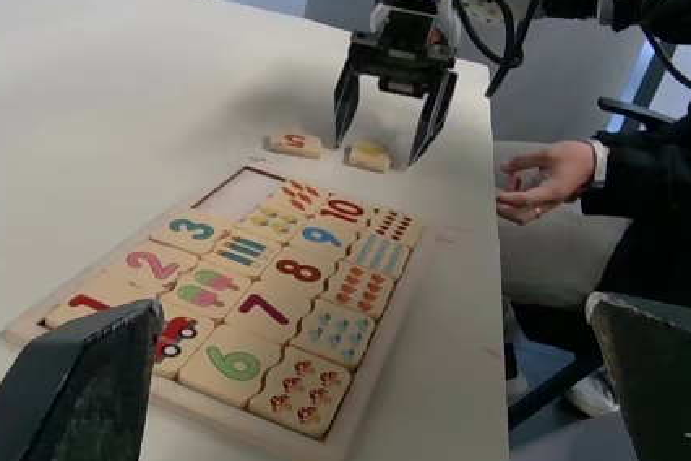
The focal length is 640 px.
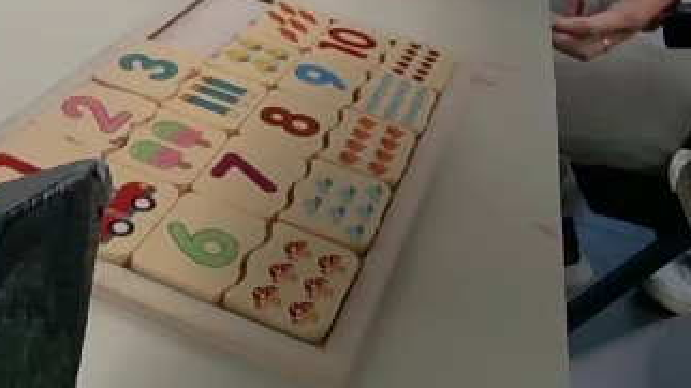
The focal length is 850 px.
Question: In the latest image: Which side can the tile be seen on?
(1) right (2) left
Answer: 2

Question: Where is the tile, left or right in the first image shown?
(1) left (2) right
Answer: 1

